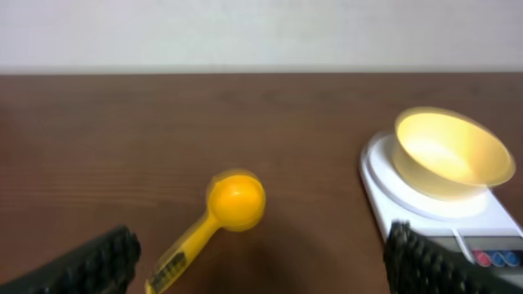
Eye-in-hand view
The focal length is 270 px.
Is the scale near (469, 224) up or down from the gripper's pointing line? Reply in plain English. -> Shift down.
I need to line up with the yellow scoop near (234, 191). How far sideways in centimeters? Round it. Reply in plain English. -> Best guess: 3 cm left.
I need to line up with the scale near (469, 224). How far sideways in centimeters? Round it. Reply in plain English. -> Best guess: 22 cm right.
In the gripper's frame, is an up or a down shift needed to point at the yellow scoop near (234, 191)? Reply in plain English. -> Go down.
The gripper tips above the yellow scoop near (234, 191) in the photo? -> No.
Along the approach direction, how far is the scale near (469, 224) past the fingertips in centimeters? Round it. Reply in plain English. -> 15 cm or so.
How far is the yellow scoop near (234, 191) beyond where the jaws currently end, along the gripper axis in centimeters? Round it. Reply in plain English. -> Still 19 cm.
